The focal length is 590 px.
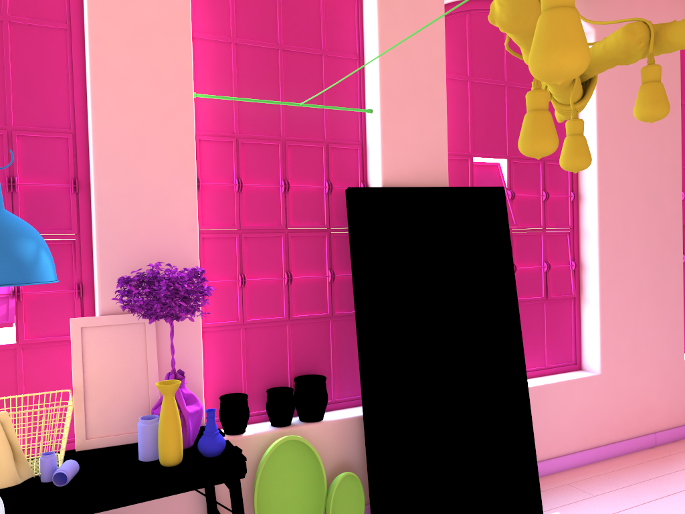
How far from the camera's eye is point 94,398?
3.08m

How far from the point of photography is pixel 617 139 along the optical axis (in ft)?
16.3

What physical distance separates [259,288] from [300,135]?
1.04 metres

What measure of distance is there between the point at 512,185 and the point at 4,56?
3.54 metres

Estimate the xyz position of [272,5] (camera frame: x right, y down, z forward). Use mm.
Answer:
(-450, -1661, 3818)

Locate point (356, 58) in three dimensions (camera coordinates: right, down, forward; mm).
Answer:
(99, -1413, 4085)

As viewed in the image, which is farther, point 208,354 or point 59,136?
point 208,354

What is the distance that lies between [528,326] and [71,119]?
11.9ft

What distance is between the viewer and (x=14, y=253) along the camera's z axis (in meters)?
2.25

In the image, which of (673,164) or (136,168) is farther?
(673,164)

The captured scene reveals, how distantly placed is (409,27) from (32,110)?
241 centimetres

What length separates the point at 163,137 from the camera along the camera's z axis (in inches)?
130

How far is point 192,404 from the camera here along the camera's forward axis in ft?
10.0

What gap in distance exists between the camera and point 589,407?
15.9 ft

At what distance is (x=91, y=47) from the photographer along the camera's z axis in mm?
3135

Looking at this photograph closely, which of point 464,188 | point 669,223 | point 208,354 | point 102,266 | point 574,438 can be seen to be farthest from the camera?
point 669,223

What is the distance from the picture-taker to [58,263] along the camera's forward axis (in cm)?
328

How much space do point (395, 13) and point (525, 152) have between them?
280 cm

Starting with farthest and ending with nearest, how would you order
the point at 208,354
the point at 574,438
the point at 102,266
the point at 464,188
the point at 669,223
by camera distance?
the point at 669,223 → the point at 574,438 → the point at 464,188 → the point at 208,354 → the point at 102,266

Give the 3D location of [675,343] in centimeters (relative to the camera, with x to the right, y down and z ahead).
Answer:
(299, 72, 533)

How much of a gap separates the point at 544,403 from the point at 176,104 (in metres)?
3.45

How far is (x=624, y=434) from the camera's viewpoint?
5034 mm

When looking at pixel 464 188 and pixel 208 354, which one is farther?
pixel 464 188
